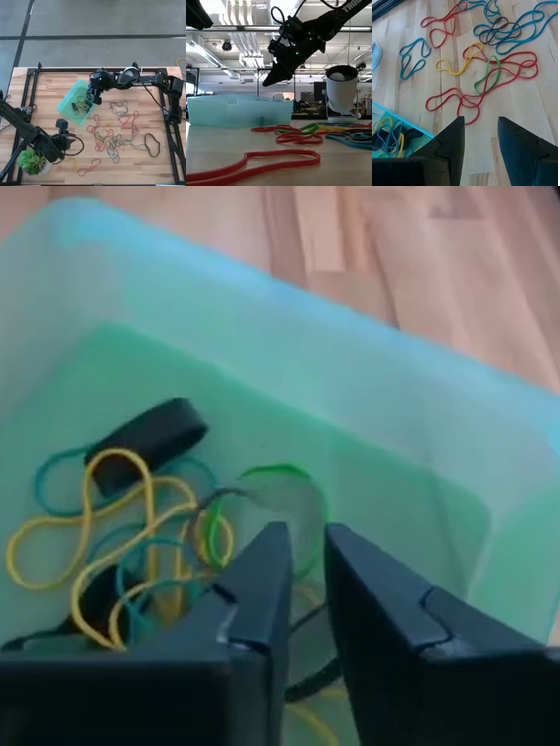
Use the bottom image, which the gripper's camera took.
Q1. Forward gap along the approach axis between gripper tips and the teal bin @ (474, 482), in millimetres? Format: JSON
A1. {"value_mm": 129}

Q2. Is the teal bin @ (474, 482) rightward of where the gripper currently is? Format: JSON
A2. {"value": true}

